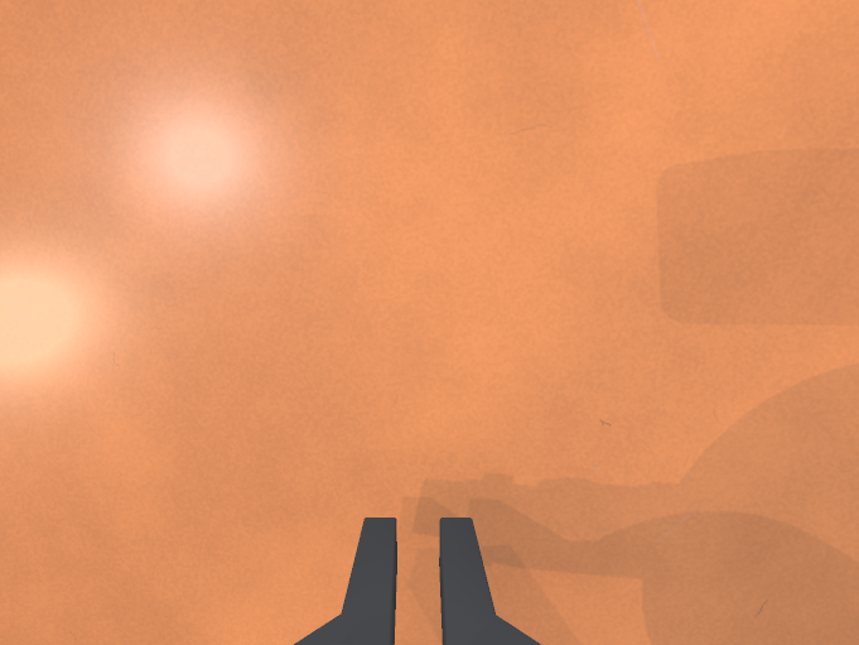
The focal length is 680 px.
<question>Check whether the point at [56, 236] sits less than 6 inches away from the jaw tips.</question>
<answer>yes</answer>
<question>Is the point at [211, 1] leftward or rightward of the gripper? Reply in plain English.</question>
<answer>In the photo, the point at [211, 1] is found to the left of the gripper.</answer>
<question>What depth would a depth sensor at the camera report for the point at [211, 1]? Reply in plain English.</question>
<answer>The depth at the point at [211, 1] is 4.8 inches.</answer>
